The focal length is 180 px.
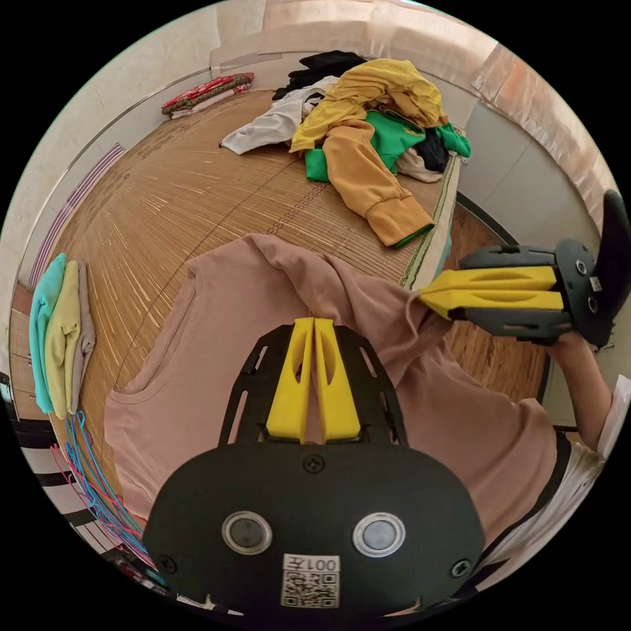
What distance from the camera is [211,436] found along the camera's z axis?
15.6 cm

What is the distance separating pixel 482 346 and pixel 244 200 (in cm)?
114.3

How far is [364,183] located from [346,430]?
273 millimetres

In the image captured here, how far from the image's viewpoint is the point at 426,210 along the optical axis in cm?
24.7

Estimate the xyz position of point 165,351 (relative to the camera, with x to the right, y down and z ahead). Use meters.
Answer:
(-0.191, 0.039, 0.180)

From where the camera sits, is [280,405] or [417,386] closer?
[280,405]

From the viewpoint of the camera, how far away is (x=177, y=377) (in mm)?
172

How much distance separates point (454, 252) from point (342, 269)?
1074mm

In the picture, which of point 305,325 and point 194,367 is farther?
point 194,367

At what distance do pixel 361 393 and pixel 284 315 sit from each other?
0.438 feet

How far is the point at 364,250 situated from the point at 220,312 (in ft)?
0.608

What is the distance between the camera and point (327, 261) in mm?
190

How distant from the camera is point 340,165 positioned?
8.13 inches

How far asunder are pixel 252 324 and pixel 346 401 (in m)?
0.146

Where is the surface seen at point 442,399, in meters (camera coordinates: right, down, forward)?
(0.131, 0.085, 0.161)

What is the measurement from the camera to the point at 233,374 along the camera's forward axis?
17.4 cm

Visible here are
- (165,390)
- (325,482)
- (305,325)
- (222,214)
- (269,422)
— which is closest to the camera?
(325,482)

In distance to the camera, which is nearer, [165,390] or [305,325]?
[305,325]

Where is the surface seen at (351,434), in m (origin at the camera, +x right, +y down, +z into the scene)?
(0.012, 0.042, 0.060)

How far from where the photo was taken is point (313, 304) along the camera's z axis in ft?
0.597

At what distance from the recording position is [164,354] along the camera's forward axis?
0.588ft

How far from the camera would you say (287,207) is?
0.237 metres

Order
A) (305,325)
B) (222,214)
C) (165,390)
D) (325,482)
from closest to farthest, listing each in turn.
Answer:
(325,482) → (305,325) → (165,390) → (222,214)
